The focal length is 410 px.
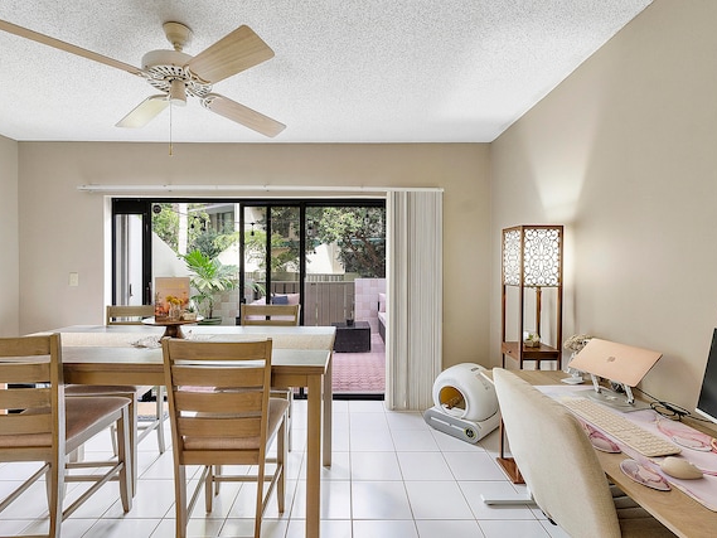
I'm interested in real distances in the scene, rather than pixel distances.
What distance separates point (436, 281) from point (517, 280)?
1.15 metres

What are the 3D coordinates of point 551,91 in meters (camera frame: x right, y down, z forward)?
(1.24, -1.14, 2.68)

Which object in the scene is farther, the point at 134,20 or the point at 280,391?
the point at 280,391

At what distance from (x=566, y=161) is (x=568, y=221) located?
359 millimetres

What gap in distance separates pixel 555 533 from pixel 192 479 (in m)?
2.05

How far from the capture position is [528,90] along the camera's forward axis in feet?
8.74

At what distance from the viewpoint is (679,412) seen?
161 cm

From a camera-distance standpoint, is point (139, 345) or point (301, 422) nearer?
point (139, 345)

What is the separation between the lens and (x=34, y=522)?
80.7 inches

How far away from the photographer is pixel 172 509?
219 cm

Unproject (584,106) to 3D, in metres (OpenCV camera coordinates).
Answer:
(1.26, -0.91, 2.32)

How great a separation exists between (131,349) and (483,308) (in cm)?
288

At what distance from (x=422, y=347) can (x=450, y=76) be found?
2261 mm

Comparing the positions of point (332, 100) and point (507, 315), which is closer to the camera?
point (332, 100)

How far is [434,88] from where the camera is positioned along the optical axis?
8.58 feet

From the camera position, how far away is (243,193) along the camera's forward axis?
376 centimetres

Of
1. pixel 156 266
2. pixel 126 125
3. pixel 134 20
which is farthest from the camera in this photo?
pixel 156 266

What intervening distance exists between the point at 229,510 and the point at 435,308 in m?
2.29

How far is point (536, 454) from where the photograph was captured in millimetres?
1364

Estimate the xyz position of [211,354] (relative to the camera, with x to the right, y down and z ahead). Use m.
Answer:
(-0.58, 0.33, 1.60)

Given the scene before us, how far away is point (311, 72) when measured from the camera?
2.39 meters

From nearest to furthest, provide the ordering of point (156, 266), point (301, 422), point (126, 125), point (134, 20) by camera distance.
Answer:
point (134, 20) < point (126, 125) < point (301, 422) < point (156, 266)

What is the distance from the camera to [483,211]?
3.80 m
